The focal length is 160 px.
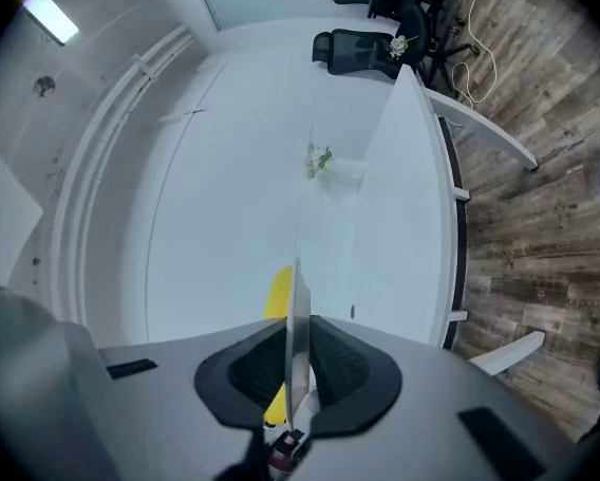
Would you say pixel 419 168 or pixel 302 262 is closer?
pixel 419 168

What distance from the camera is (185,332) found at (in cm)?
89.1

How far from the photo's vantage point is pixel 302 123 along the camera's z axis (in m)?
1.002

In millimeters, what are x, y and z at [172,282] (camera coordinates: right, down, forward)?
(-906, 302, 939)

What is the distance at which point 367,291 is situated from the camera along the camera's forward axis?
22.78 inches

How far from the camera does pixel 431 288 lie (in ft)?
0.769

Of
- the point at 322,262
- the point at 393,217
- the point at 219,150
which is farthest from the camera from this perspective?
the point at 219,150

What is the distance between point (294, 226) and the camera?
925mm

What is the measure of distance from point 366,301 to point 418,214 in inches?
15.83

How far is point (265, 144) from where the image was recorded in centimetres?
100.6

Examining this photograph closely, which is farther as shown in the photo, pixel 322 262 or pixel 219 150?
pixel 219 150

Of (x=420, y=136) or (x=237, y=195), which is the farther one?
(x=237, y=195)

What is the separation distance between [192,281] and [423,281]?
118.4 centimetres

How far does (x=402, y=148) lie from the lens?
1.236ft

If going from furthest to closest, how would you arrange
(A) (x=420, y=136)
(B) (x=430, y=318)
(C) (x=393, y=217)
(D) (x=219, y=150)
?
(D) (x=219, y=150) > (C) (x=393, y=217) > (A) (x=420, y=136) > (B) (x=430, y=318)

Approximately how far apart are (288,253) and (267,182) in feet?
1.542

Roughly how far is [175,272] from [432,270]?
1333mm

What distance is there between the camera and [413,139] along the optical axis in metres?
0.317

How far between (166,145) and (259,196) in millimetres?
1211

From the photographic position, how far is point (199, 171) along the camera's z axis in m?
1.030

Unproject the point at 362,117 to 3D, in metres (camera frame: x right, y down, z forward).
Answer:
(0.470, -0.920, 0.971)

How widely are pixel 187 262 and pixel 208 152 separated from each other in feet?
2.755

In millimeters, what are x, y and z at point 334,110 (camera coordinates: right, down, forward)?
(260, -989, 996)
